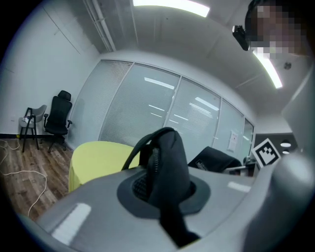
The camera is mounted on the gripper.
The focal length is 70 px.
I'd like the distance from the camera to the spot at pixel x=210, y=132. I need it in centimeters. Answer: 136.6
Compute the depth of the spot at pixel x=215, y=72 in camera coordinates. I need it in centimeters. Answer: 149.0
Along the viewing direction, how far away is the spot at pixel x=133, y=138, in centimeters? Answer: 122.9
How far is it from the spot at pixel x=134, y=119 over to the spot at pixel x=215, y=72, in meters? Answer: 2.428
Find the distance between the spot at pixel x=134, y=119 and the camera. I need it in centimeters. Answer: 125.7
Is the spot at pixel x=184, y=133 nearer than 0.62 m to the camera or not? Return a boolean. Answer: False
